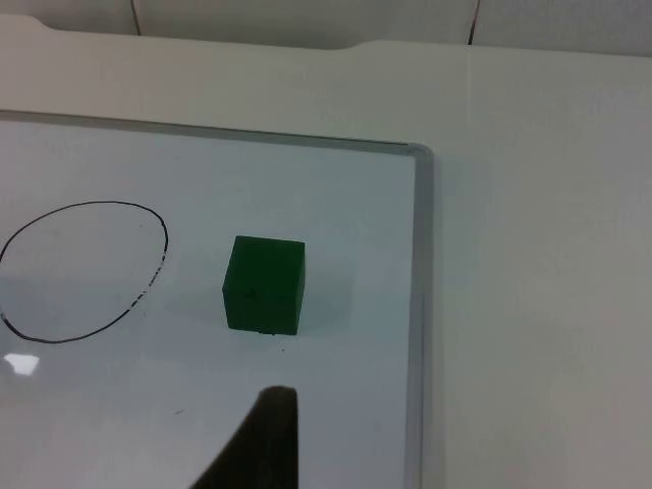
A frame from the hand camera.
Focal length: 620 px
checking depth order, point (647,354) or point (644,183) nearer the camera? Point (647,354), I think.
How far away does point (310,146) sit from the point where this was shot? Close to 0.582 metres.
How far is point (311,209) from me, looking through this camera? That's 0.527 metres.
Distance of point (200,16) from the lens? It's 0.743 metres away.
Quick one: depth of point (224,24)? It's roughly 0.746 metres from the lens.
